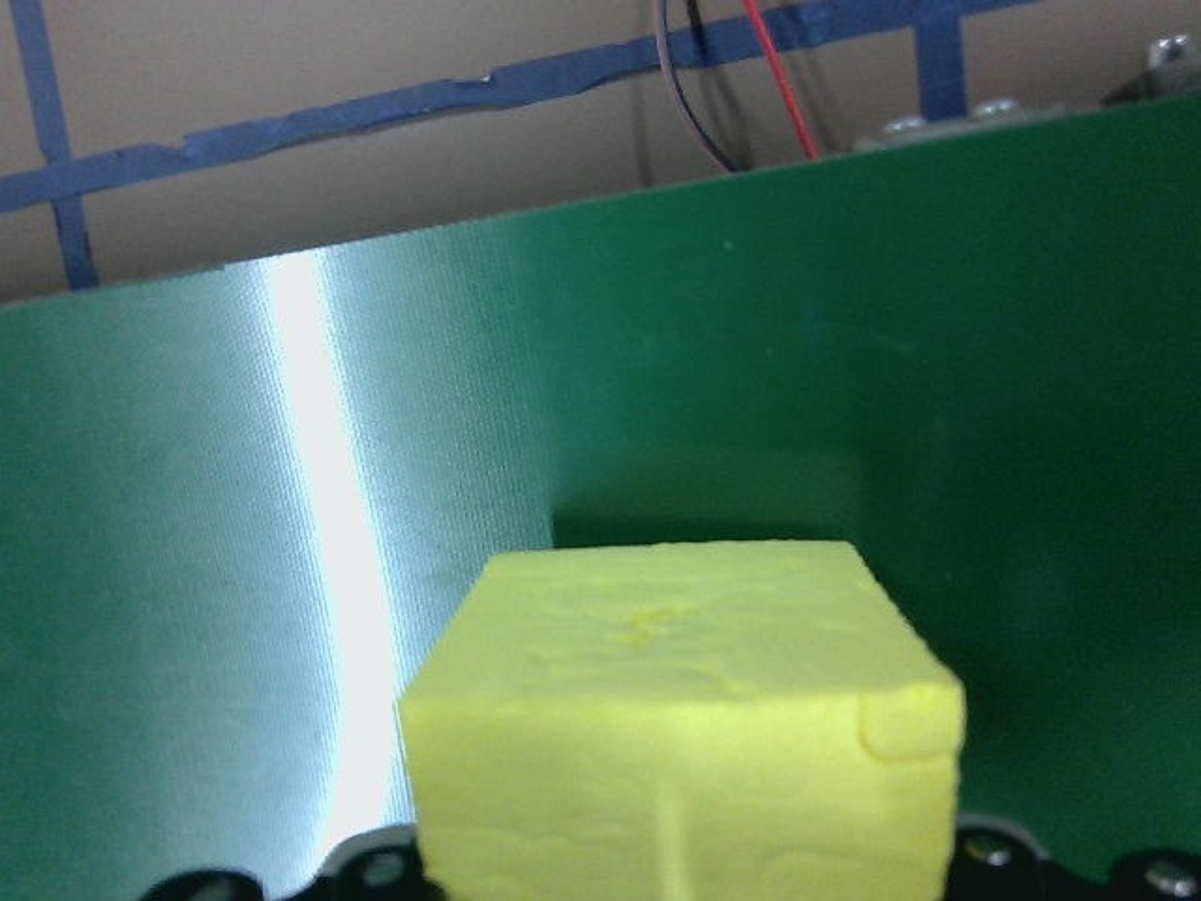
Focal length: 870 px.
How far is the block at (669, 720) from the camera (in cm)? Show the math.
True size ≈ 6.5 cm
Endpoints: (402, 720), (963, 720)
Size in pixels = 963 − 402 = 561 px
Depth = focal length × true size / size in pixels = 870 × 6.5 / 561 = 10.1 cm
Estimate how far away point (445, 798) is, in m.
0.10
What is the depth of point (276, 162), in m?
0.26
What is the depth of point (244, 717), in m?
0.18
